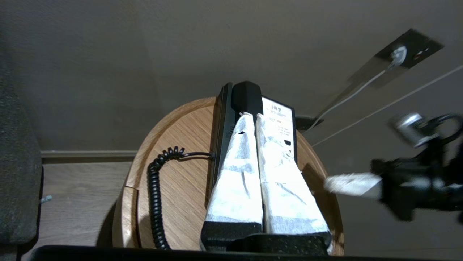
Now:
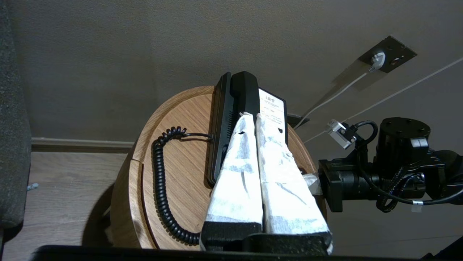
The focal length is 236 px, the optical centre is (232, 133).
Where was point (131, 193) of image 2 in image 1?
[124, 224]
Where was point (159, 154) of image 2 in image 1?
[154, 179]
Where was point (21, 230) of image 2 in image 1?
[37, 242]
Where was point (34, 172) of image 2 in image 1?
[48, 185]
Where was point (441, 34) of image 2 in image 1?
out of view
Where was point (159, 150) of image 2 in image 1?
[154, 175]
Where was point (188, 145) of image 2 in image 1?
[187, 165]
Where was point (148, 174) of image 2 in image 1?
[144, 201]
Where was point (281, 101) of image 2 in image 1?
[289, 109]
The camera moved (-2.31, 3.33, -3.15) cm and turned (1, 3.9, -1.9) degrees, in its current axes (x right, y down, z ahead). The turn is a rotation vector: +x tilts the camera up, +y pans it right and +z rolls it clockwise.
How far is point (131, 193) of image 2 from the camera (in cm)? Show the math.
Same point in image 1: (124, 224)
Lens distortion: small
Without the rotation = (124, 224) rotated by (-1, -3.9, 1.9) degrees = (100, 228)
Parallax in y = 228 - 193 = 35 px
Pixels from centre = 228 - 133 = 95 px
Depth = (focal length * move down - pixels from centre * move ahead) / parallax = (236 * 3.33 - 95 * (-3.15)) / 35 = (785.88 - (-299.25)) / 35 = 1085.13 / 35 = 31.0 cm
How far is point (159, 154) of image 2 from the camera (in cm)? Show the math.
Same point in image 1: (154, 179)
Lens distortion: small
Without the rotation = (154, 179) rotated by (-1, -3.9, 1.9) degrees = (134, 182)
Parallax in y = 182 - 154 = 28 px
Pixels from centre = 182 - 133 = 49 px
Depth = (focal length * move down - pixels from centre * move ahead) / parallax = (236 * 3.33 - 49 * (-3.15)) / 28 = (785.88 - (-154.35)) / 28 = 940.23 / 28 = 33.6 cm
